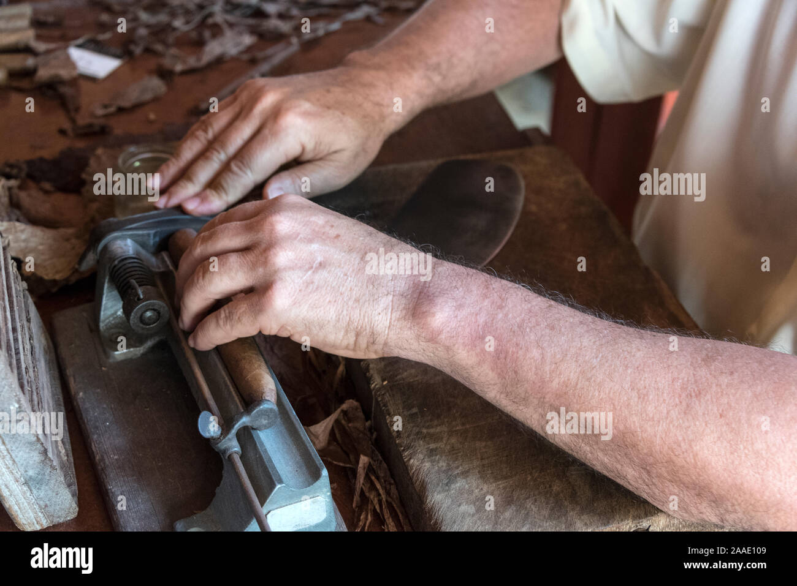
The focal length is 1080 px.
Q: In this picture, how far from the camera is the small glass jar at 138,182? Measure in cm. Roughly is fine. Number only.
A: 88
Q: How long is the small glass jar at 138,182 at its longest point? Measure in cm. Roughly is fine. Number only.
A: 7
